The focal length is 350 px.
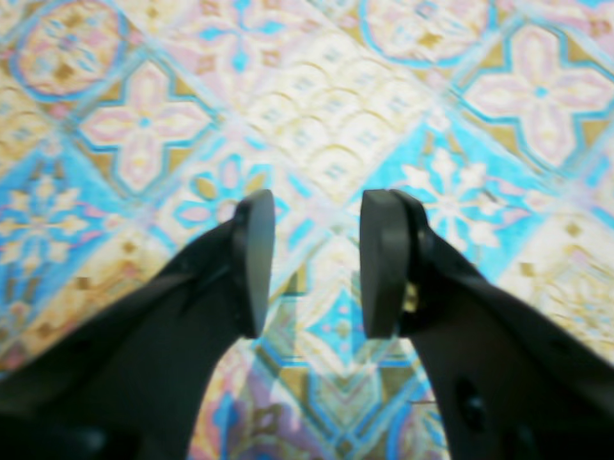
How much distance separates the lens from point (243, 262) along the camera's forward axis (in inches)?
3.51

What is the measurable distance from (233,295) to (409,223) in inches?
1.96

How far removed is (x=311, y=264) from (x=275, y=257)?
0.021 m

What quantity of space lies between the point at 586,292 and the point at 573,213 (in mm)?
43

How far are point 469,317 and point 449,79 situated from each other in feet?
0.613

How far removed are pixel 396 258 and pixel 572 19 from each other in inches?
9.31

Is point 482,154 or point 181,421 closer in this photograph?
point 181,421

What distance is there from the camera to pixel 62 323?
20.8 centimetres

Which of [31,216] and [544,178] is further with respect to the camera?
[31,216]

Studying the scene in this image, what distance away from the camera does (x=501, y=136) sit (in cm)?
19.7

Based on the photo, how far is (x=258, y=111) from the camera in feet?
0.737

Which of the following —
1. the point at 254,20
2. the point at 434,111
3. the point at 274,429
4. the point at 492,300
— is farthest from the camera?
the point at 254,20

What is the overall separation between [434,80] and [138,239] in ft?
0.673

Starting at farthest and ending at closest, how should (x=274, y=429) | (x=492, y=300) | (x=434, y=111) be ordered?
(x=434, y=111) → (x=274, y=429) → (x=492, y=300)

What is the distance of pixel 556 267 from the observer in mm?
175

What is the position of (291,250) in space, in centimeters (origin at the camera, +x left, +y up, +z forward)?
(0.8, -1.2, 20.0)

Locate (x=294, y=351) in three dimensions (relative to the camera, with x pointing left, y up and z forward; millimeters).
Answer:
(6, -65, 186)

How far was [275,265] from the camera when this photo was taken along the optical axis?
19.9 cm

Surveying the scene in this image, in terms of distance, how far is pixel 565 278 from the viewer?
0.173 m

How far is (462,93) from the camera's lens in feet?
0.679

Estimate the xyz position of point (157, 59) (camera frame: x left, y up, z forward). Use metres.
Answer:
(0.102, 0.117, 0.246)

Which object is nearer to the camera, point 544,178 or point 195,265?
point 195,265

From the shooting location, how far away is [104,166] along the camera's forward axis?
23.1 centimetres
